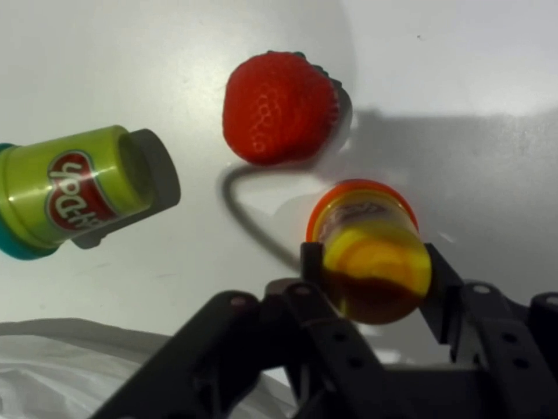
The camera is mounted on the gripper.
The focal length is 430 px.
The range from the camera to point (103, 261) is 21.8 cm.
The range from the camera to point (364, 53) is 18.4 cm.
The range from the camera to point (324, 134) is 16.5 cm.
The range from the camera to point (210, 240) is 21.0 cm.
The range from the camera to point (315, 299) is 12.1 cm.
